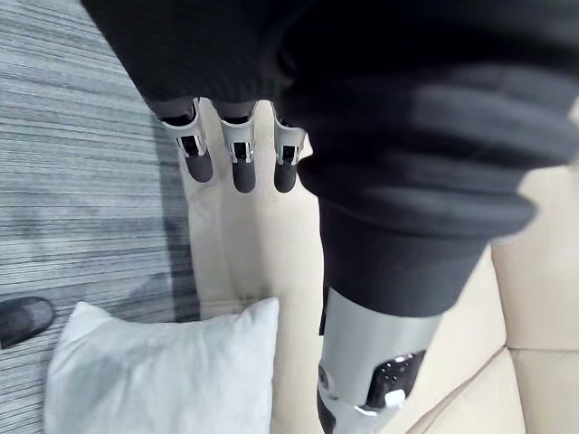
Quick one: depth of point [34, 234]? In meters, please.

~0.463 m

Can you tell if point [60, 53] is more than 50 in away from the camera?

nope

